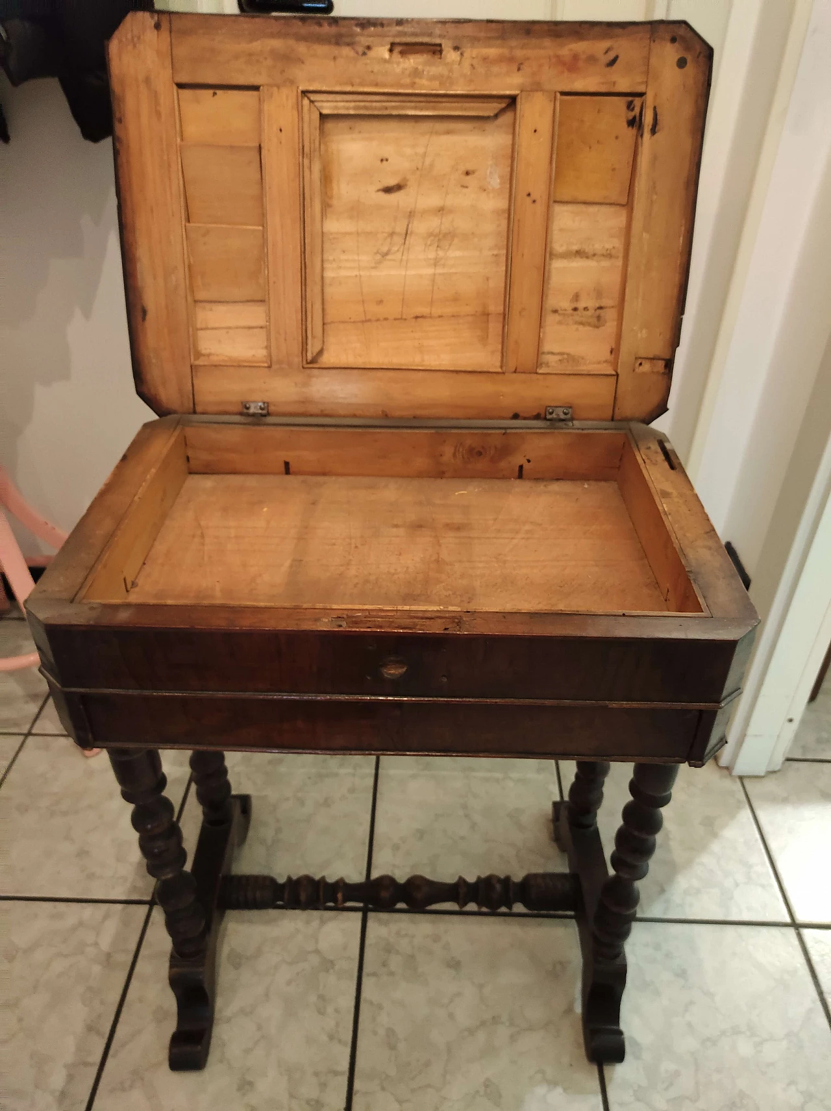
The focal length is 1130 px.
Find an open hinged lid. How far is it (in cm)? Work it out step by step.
Location: (408, 212)
Opposite edges: (123, 208), (688, 217)
Size in pixels = √((688 − 123)² + (217 − 208)²) = 565 px
Actual size ≈ 52.8 cm
Distance = focal length × actual size / size in pixels = 1130 × 52.8 / 565 = 105.6 cm
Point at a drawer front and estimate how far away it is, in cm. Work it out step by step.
Location: (392, 665)
Opposite edges: (53, 654), (726, 671)
Size in pixels = √((726 − 53)² + (671 − 654)²) = 673 px
Actual size ≈ 52.1 cm
Distance = focal length × actual size / size in pixels = 1130 × 52.1 / 673 = 87.5 cm
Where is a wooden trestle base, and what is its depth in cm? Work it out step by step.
Location: (492, 895)
Opposite edges: (150, 873), (634, 891)
Size in pixels = √((634 − 150)² + (891 − 873)²) = 484 px
Actual size ≈ 51.8 cm
Distance = focal length × actual size / size in pixels = 1130 × 51.8 / 484 = 120.9 cm
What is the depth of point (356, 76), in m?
1.015
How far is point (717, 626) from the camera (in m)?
0.862
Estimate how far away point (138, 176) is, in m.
1.038
